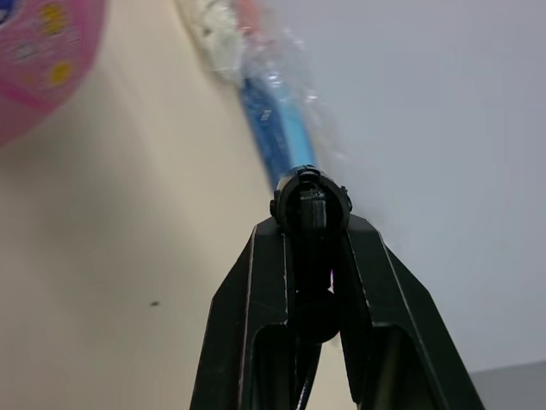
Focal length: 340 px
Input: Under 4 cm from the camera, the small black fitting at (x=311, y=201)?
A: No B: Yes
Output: A: No
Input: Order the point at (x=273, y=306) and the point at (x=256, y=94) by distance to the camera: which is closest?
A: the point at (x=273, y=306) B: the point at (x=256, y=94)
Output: A: the point at (x=273, y=306)
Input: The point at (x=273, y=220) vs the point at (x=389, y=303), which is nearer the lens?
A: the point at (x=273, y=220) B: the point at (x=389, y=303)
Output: B: the point at (x=389, y=303)
